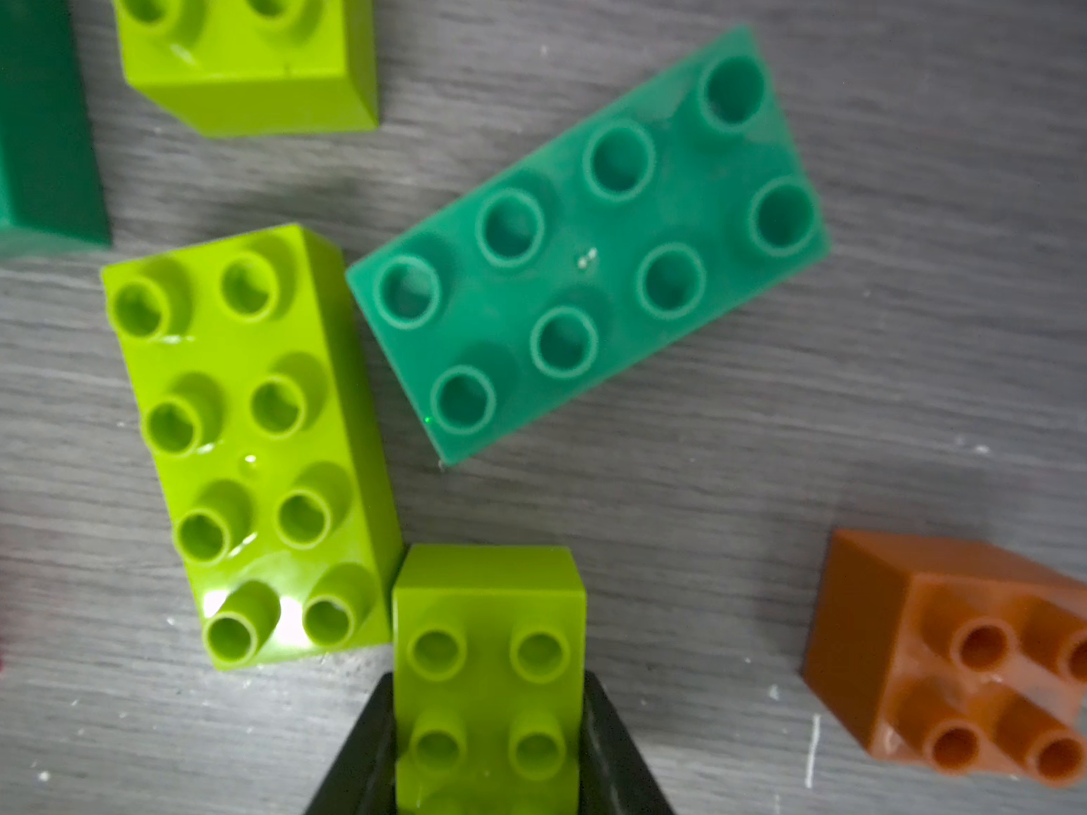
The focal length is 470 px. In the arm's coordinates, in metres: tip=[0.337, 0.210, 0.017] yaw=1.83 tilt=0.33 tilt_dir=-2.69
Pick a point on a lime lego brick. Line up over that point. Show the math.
Lime lego brick: at (488, 614)
Going straight down, the gripper lands at: (495, 694)
Error right in the picture ~ 0.000 m
Error up in the picture ~ 0.024 m
Picture right, in the arm's axes = (cos(yaw), sin(yaw)) = (cos(1.83), sin(1.83)) = (-0.256, 0.967)
Picture up, in the arm's axes = (-sin(yaw), cos(yaw)) = (-0.967, -0.256)
Move = error right * picture right + error up * picture up = 0.000 * (-0.256, 0.967) + 0.024 * (-0.967, -0.256) = (-0.023, -0.006) m
Target = tip + move = (0.337, 0.210) + (-0.023, -0.006) = (0.314, 0.204) m
Distance to move = sqrt((-0.023)**2 + (-0.006)**2) = 0.024 m
Lined up before moving (within 0.02 m)? 0.024 >= 0.02, so no
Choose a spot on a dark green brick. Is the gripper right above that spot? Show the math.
Dark green brick: at (587, 248)
Going straight down, the gripper lands at: (495, 694)
Error right in the picture ~ 0.014 m
Error up in the picture ~ 0.077 m
Picture right, in the arm's axes = (cos(yaw), sin(yaw)) = (cos(1.83), sin(1.83)) = (-0.256, 0.967)
Picture up, in the arm's axes = (-sin(yaw), cos(yaw)) = (-0.967, -0.256)
Move = error right * picture right + error up * picture up = 0.014 * (-0.256, 0.967) + 0.077 * (-0.967, -0.256) = (-0.078, -0.006) m
Target = tip + move = (0.337, 0.210) + (-0.078, -0.006) = (0.259, 0.204) m
Distance to move = sqrt((-0.078)**2 + (-0.006)**2) = 0.078 m
Lined up (within 0.02 m)? 0.078 >= 0.02, so no
